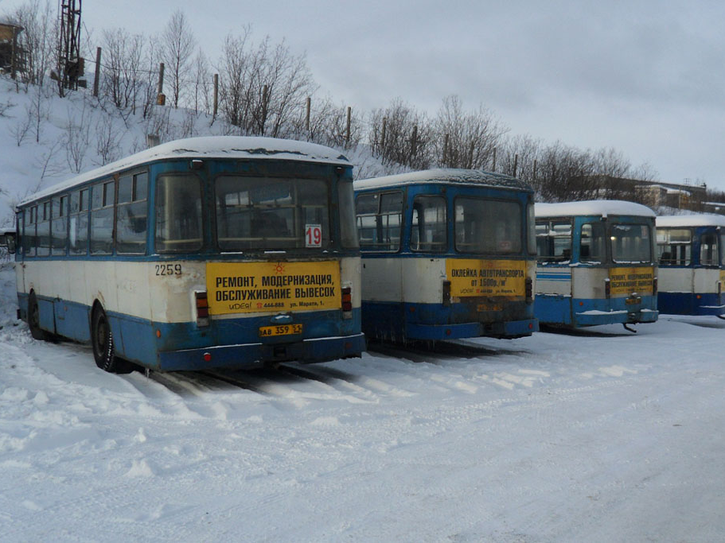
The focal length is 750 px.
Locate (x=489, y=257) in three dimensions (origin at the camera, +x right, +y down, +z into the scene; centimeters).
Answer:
(205, -23, 1208)

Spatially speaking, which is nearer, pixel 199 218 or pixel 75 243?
pixel 199 218

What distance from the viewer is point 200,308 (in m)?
8.62

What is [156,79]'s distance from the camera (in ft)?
110

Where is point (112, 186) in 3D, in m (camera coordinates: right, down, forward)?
(-3.32, -1.13, 9.98)

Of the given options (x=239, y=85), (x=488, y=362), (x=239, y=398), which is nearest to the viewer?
(x=239, y=398)

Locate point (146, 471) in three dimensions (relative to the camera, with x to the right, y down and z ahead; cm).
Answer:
(-163, 151, 568)

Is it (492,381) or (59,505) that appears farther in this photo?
(492,381)

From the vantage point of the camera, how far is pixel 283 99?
3236cm

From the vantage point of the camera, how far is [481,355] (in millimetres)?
12693

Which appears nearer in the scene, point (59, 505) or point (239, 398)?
point (59, 505)

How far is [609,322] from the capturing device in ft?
50.9

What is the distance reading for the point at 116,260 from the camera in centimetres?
977

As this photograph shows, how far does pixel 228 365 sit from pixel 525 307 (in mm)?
5628

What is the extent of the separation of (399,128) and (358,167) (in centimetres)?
432

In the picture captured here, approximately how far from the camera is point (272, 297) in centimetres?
903

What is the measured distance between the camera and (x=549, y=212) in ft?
53.6

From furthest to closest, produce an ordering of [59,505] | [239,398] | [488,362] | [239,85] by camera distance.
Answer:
[239,85] > [488,362] > [239,398] > [59,505]

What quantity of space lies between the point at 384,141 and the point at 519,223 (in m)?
25.3

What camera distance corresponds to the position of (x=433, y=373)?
1034 centimetres

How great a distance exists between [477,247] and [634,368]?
3.00m

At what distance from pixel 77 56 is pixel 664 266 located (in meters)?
24.4

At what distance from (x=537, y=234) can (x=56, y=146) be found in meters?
18.0
